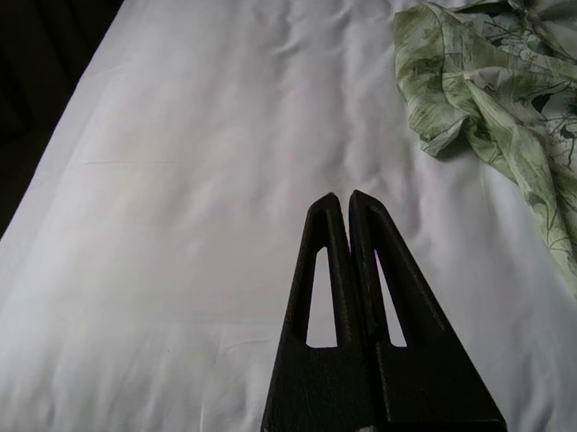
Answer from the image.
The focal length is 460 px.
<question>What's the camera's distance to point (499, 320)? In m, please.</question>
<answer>Somewhere near 0.313 m.</answer>
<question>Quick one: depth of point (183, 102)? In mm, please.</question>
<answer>About 452 mm from the camera.</answer>
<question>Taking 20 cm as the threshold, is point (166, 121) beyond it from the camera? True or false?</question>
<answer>true</answer>
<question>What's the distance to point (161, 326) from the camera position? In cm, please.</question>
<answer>30.3 cm from the camera.</answer>
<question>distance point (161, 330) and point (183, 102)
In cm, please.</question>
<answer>Roughly 23.9 cm in a straight line.</answer>
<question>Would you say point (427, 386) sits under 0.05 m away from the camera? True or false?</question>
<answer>false</answer>
